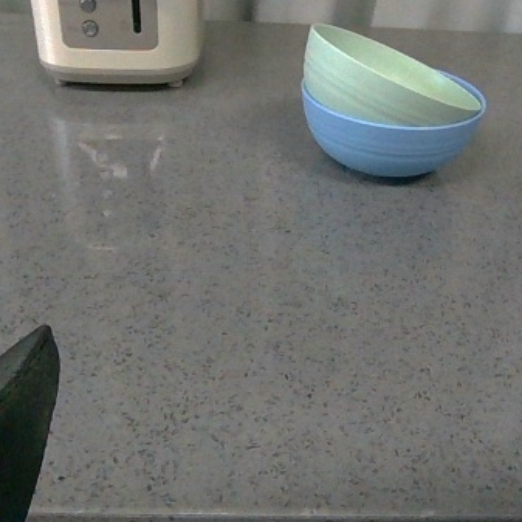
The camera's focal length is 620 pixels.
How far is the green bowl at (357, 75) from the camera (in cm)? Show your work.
True size: about 11.7 cm
Edge pixels: (305, 57), (466, 117)
Size in pixels = sqrt((466 - 305)^2 + (117 - 57)^2) = 172 px
Depth = focal length * true size / size in pixels = 620 * 11.7 / 172 = 42.2 cm
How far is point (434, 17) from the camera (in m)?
0.810
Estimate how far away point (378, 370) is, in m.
0.294
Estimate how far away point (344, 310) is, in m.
0.331
